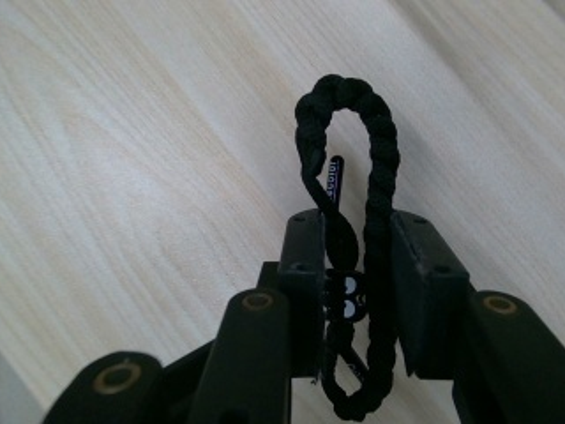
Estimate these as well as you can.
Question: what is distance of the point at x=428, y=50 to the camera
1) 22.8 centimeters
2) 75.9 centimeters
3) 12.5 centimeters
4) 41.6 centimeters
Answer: 3

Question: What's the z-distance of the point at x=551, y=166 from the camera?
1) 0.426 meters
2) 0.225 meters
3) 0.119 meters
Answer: 3

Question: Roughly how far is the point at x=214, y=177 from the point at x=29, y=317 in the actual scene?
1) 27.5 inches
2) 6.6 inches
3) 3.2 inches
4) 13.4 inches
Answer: 3

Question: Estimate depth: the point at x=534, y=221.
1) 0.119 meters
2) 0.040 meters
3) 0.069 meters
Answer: 1

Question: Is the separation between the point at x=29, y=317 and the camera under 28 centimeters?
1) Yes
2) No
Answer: 1

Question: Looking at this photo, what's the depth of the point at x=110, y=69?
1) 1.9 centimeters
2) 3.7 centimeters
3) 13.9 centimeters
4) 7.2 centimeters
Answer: 3

